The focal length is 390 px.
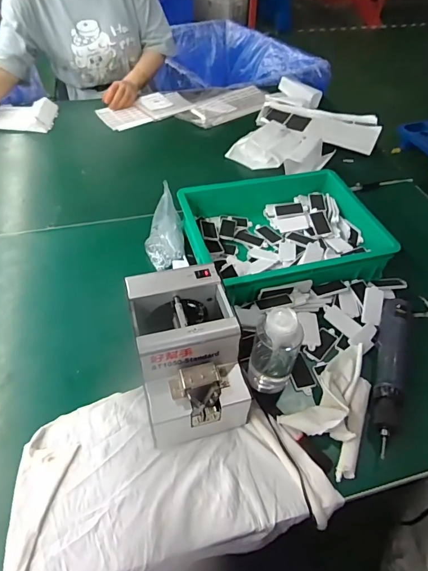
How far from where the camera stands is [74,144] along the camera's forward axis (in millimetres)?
985

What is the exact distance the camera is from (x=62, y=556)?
1.383ft

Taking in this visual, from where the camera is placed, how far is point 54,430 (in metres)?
0.512

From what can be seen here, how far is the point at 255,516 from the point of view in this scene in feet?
1.503

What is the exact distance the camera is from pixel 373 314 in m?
0.641

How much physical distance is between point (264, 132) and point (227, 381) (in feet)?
2.326

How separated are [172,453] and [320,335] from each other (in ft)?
0.956

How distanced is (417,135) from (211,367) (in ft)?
7.441

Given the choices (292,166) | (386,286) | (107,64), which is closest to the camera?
(386,286)

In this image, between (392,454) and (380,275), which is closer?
(392,454)

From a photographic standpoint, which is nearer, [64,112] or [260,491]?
[260,491]

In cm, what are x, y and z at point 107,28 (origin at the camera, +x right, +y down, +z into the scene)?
(-31.0, -75.1, 112.9)

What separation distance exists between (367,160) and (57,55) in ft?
3.070

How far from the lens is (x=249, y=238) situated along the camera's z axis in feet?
2.515

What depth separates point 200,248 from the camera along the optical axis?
0.649 meters

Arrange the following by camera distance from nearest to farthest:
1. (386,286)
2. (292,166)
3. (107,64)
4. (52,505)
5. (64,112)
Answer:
(52,505) < (386,286) < (292,166) < (64,112) < (107,64)

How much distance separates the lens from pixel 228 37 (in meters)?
1.711

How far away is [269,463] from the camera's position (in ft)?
1.618

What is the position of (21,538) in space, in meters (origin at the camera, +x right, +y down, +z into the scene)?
(-0.212, 0.278, 0.428)

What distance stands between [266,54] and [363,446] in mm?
1591

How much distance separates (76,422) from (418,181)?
249.4 centimetres

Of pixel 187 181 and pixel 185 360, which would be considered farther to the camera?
pixel 187 181

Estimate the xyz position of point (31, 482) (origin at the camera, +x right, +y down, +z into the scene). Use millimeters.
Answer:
(-220, 238, 469)
